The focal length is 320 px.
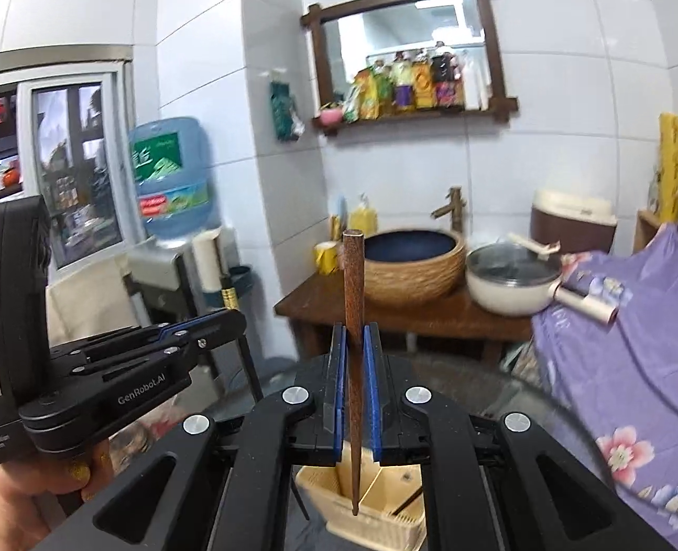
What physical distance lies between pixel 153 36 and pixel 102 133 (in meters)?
0.478

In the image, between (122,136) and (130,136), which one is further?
(122,136)

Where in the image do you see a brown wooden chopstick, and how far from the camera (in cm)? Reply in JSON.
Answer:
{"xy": [353, 330], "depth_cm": 12.2}

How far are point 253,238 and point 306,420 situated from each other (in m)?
1.046

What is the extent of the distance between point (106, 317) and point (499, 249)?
1.348 meters

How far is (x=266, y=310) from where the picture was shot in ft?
3.863

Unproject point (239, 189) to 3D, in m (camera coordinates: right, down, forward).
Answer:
(-0.335, -0.281, 1.014)

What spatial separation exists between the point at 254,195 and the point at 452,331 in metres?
0.730

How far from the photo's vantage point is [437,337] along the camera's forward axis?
36.24 inches

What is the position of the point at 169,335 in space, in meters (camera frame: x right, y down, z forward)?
(-0.096, 0.036, 0.163)

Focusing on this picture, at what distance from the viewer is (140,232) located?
109.6 cm

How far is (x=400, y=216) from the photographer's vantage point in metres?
1.235

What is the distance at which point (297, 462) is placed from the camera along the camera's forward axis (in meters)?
0.069

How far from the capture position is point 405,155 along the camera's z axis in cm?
113.1

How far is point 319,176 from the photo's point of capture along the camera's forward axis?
127.4cm

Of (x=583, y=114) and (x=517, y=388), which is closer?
(x=517, y=388)

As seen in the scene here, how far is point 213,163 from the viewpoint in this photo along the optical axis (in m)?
1.018

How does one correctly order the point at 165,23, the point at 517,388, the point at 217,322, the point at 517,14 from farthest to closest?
the point at 165,23 → the point at 517,14 → the point at 517,388 → the point at 217,322
